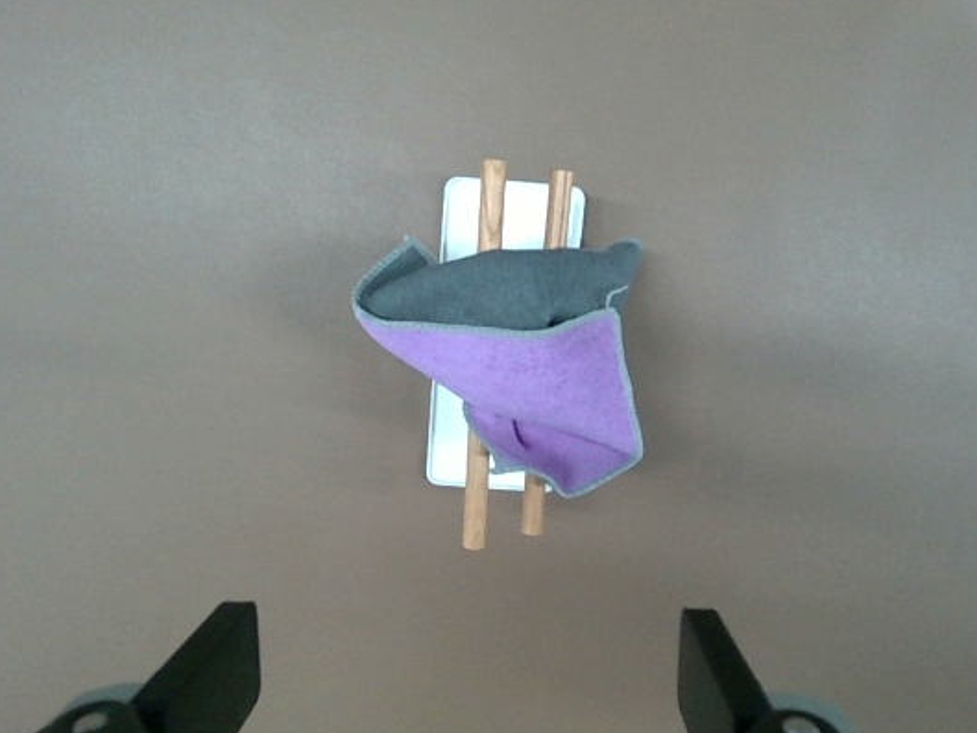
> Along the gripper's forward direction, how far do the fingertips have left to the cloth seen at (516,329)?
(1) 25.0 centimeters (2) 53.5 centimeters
(1) 25.0 centimeters
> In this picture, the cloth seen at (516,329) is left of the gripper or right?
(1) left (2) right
(2) right
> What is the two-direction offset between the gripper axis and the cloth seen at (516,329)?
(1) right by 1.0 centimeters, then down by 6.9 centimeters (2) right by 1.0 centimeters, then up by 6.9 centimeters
(2) right by 1.0 centimeters, then up by 6.9 centimeters
